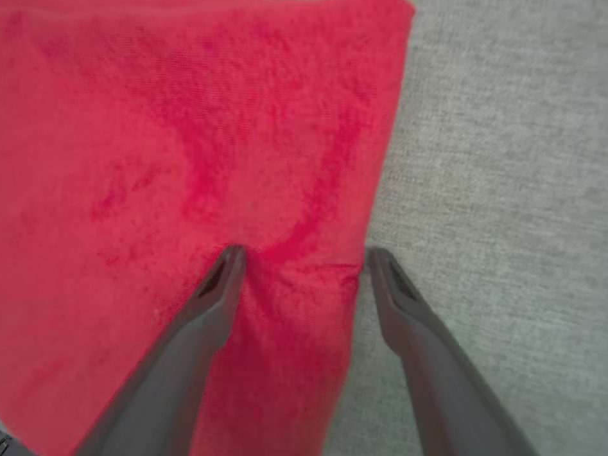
Depth to pixel (451, 294), please. Give it in millimeters. Roughly is fine. Number only.
=> 89
Estimate the distance from the camera to pixel (348, 400). Give it in millimeters. Roughly is fine. Number only.
=> 99
Guess how far pixel (398, 153) is from the lens. Give it in millimeters. Roughly is fine. Number only.
=> 90
depth of pixel (148, 182)
Give it in millimeters. Roughly is fine. Number only.
=> 105
